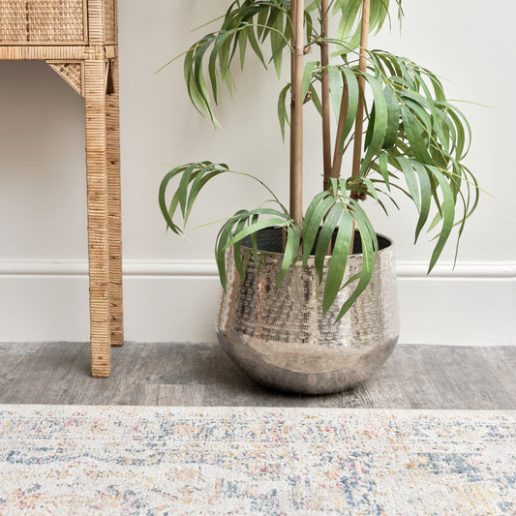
Tell me how far into the scene the silver planter near (302,325) sits, measured from the camera. Use metres. Roughly is fine.
1.8 m.
how far behind point (100,52), depth-wise, is point (492,329) in metres? Roughly is fine.
0.3 m.
Find the distance between the wicker table leg near (99,207) and the camera. Use metres. Roughly is fine.
1.9 m.
